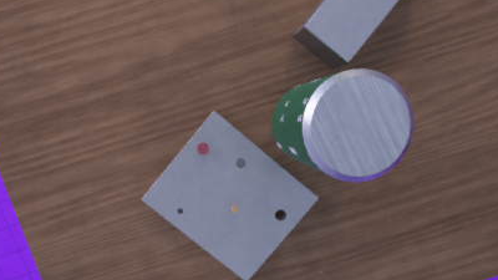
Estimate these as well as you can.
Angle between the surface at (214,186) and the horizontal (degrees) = 0
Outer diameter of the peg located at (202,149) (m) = 0.010
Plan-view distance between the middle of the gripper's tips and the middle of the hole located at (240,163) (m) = 0.051
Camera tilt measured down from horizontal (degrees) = 83
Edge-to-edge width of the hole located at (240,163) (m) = 0.008
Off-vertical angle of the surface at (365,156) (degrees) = 90
